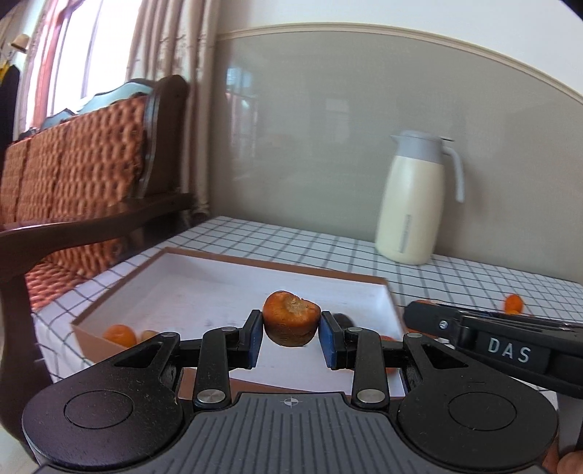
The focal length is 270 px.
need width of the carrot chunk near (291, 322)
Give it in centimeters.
3.1 centimeters.
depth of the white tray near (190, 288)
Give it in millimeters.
371 millimeters.
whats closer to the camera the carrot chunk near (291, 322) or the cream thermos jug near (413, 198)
The carrot chunk.
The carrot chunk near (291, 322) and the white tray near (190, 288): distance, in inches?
10.9 inches.
